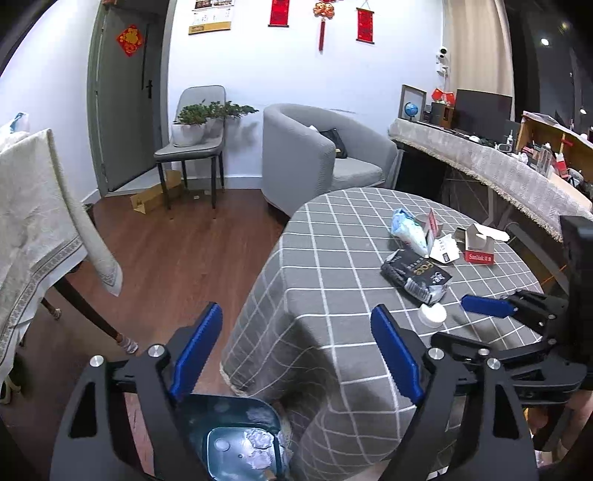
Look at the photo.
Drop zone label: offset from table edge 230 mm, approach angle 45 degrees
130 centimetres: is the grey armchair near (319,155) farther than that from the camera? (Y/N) N
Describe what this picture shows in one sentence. Black grippers with blue pads are near a cloth-covered table holding assorted packaging, with a bin below and seating against the far wall.
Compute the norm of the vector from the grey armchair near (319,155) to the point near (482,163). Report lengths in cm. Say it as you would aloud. eighty-one centimetres
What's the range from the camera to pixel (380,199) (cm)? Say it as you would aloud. forty-two centimetres
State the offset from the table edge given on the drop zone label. The offset from the table edge is 230 mm.
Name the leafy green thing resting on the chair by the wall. A potted plant
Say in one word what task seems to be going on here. Tidying
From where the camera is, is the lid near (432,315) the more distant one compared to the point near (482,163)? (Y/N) N
